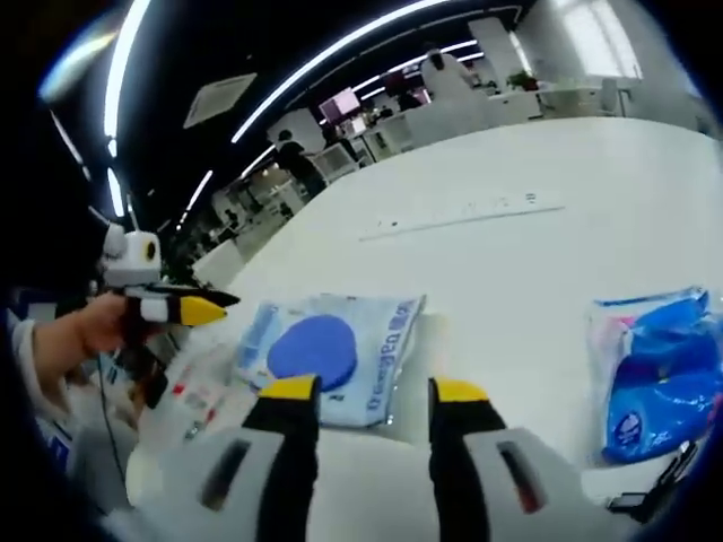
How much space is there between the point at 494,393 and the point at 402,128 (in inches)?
97.21

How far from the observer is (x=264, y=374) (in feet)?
0.710

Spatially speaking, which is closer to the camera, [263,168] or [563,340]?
[563,340]

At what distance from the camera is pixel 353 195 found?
617 mm

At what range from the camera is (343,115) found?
2.838 meters

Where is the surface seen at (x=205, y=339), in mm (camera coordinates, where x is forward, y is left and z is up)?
(388, 344, -131)

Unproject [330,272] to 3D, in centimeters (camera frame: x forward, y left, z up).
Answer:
(32.8, 5.8, 0.4)

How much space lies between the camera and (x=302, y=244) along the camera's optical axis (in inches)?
19.75

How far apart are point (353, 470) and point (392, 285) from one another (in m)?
0.175

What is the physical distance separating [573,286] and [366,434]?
7.19 inches

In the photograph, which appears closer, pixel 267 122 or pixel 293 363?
pixel 293 363

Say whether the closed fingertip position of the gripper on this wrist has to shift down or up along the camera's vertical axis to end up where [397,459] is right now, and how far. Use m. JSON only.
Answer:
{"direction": "down", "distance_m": 0.053}

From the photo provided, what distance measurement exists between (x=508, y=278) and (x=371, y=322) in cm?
12.2

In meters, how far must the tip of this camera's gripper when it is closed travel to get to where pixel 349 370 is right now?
0.052

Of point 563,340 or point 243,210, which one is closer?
point 563,340

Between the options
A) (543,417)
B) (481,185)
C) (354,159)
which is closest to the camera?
(543,417)

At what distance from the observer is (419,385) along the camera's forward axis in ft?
0.474

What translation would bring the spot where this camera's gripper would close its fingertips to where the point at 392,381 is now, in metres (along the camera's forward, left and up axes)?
(0.004, -0.001, -0.008)

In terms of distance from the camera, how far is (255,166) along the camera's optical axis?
479.4 cm

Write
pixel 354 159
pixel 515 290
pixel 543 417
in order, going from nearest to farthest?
1. pixel 543 417
2. pixel 515 290
3. pixel 354 159

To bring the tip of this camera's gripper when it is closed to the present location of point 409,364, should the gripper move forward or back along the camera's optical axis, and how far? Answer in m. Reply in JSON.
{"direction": "forward", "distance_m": 0.035}

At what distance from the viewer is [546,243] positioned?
0.176 m

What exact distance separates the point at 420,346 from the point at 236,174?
6.096 meters

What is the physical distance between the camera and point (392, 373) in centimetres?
13.6

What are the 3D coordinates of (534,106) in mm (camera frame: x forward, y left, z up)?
(3005, -3322, 3445)

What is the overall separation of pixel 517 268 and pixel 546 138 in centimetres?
46.0

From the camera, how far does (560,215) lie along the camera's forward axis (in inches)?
7.42
